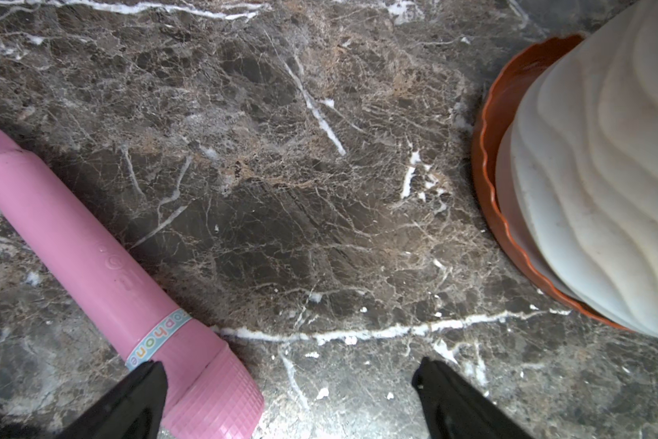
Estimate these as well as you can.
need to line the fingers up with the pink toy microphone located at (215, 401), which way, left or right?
left
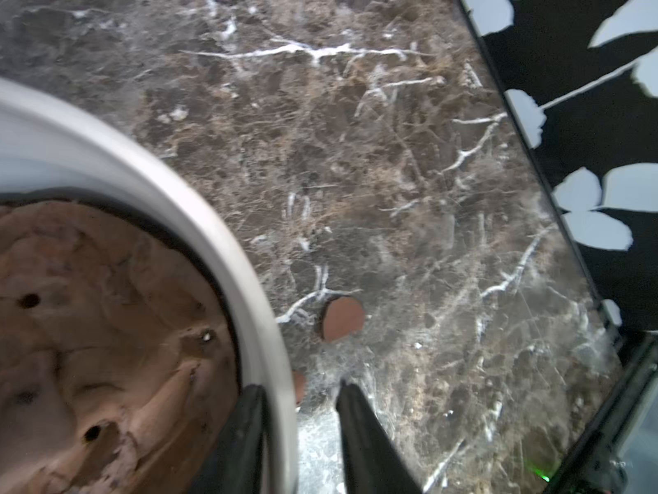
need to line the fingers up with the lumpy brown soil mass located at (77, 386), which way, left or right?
left
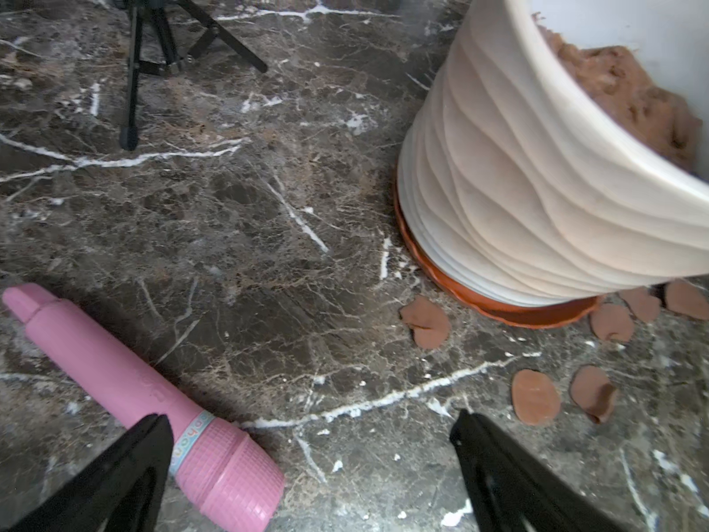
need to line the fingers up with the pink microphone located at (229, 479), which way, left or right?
left
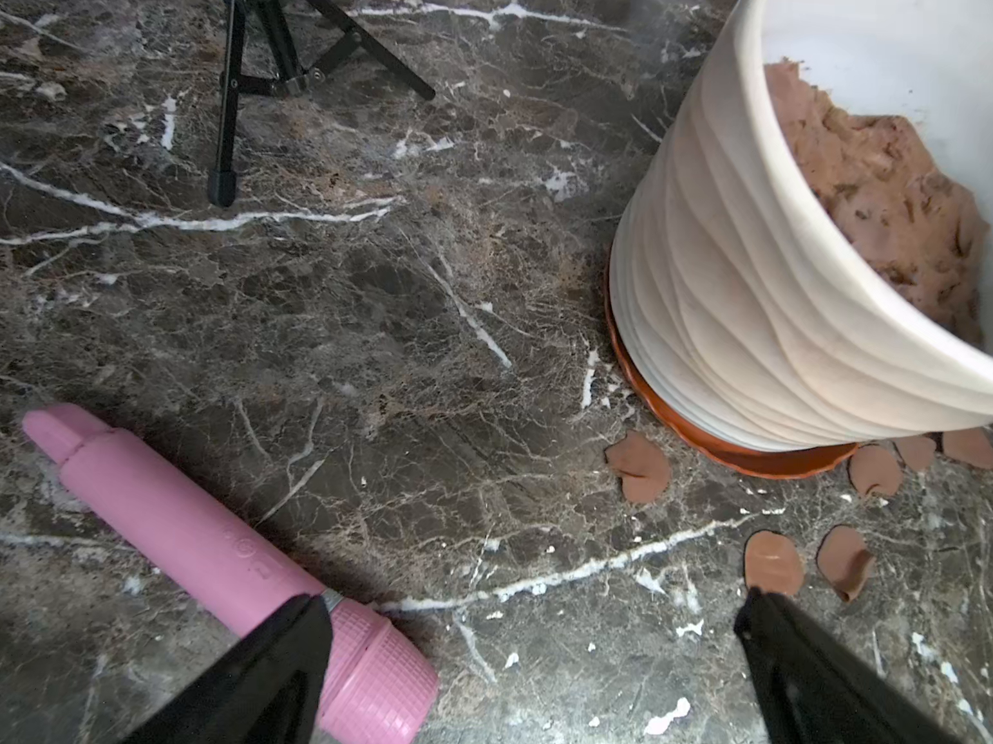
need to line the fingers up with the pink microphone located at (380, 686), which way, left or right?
left
